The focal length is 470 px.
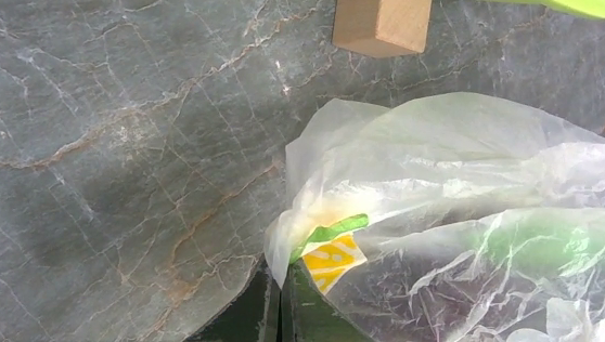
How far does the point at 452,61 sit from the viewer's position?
27.2 cm

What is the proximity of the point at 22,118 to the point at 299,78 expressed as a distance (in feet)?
0.367

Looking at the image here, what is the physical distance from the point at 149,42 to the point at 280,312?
119mm

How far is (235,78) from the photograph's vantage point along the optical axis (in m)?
0.195

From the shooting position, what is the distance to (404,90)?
25.3 centimetres

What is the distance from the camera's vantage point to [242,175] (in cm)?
20.1

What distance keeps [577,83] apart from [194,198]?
0.308 metres

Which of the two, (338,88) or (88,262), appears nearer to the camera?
(88,262)

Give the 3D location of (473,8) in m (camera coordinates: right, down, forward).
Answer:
(0.097, -0.093, 0.278)

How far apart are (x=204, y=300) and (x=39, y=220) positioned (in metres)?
0.073

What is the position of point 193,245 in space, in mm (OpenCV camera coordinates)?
(-45, 31, 191)

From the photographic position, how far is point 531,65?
0.319m

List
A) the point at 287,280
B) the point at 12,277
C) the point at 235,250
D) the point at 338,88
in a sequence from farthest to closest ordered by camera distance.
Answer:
the point at 338,88, the point at 235,250, the point at 12,277, the point at 287,280

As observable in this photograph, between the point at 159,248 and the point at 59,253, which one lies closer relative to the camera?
the point at 59,253

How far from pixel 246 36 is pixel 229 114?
33 millimetres

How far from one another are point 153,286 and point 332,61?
12.7cm

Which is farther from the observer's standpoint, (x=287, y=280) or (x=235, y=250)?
(x=235, y=250)

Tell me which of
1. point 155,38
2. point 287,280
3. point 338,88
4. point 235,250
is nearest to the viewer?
point 287,280

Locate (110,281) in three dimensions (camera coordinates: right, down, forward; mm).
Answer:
(-73, 42, 172)

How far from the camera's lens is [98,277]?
0.170 meters

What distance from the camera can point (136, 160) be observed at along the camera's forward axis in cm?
17.4

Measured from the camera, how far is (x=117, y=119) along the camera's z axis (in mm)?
169

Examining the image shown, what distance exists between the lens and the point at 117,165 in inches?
6.71
